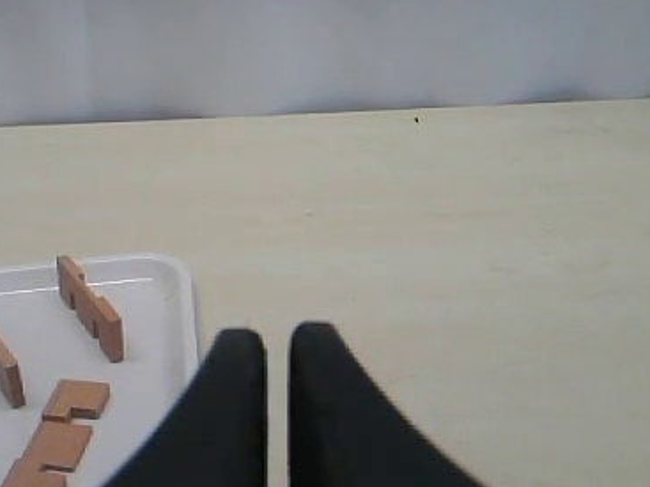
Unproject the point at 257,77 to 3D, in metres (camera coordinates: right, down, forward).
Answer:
(-0.054, -0.135, 0.701)

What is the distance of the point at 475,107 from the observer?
2.380 feet

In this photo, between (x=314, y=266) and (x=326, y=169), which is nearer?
(x=314, y=266)

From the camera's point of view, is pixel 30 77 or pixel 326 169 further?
pixel 30 77

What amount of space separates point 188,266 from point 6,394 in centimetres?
13.9

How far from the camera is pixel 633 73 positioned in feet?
2.35

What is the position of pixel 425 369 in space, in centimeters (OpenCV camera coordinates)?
(4.9, 6.2, 44.4)

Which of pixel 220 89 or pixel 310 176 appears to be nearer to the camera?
pixel 310 176

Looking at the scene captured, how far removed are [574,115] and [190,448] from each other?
0.67m

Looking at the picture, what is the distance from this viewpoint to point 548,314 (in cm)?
48.4

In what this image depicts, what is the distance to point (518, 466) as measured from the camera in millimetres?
391

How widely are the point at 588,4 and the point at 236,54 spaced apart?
0.27m

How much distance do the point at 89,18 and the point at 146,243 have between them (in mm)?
223

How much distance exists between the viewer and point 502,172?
2.058ft

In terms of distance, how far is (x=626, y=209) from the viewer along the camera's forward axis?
580 mm

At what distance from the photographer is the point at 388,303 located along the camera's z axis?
49.0cm

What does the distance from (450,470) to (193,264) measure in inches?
17.81

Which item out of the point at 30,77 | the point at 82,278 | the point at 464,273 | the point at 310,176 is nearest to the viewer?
the point at 82,278

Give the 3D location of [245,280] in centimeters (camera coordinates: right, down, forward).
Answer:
(-4.7, 2.2, 51.0)

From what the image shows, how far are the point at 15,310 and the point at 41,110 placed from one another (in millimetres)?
280

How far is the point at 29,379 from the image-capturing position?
1.418 feet

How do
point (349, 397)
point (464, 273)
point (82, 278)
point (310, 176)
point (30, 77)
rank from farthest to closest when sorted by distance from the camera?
1. point (30, 77)
2. point (310, 176)
3. point (464, 273)
4. point (82, 278)
5. point (349, 397)

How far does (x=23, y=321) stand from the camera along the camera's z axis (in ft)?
1.55
